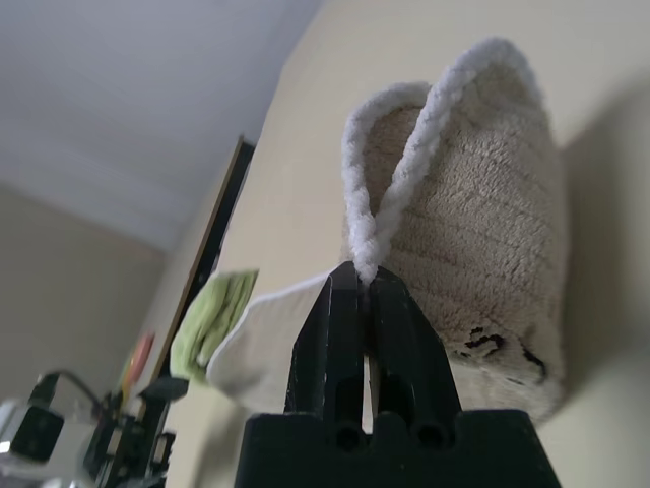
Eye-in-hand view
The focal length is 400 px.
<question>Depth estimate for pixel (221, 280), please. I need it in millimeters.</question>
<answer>599 millimeters</answer>
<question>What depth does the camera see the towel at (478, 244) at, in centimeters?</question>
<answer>13.8 centimeters</answer>
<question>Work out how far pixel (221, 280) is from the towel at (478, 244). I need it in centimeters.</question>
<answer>50.6 centimeters</answer>
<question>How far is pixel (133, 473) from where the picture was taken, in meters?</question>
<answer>0.398 meters</answer>
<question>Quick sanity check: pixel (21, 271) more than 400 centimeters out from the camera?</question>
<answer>No</answer>
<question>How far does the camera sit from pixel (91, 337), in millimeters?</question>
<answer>2284 millimeters</answer>
